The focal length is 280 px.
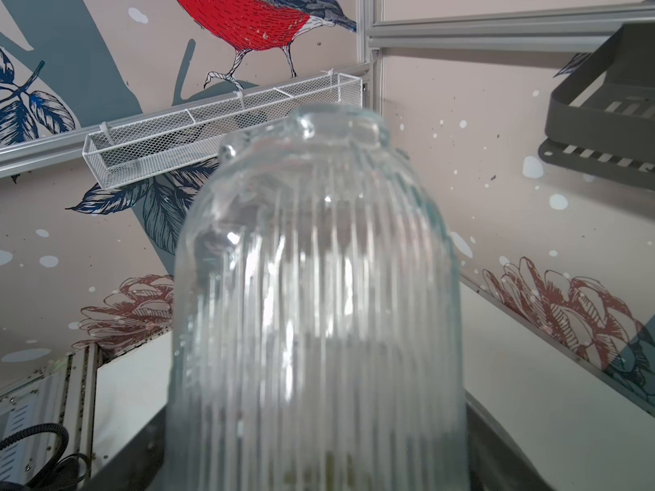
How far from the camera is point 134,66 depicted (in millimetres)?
406

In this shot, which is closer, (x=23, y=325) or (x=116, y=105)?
(x=116, y=105)

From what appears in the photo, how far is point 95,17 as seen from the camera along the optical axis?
1.186 ft

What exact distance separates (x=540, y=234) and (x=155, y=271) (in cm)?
73.0

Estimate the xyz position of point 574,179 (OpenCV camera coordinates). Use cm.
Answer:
(35.3, -8.9, 41.2)

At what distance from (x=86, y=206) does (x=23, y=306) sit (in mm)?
211

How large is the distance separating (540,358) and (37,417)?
861mm

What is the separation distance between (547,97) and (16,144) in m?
0.75

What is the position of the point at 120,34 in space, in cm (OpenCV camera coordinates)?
(-30.2, -28.7, 38.3)

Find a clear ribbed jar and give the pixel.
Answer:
(315, 297)

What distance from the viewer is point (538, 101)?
409mm

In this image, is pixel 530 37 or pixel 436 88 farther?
pixel 436 88

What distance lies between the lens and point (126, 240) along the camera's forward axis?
0.51 m

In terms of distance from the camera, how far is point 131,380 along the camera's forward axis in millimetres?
501

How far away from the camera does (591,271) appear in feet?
1.43

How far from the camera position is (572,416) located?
407mm

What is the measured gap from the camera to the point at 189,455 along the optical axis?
5.4cm

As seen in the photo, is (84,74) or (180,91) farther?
(180,91)
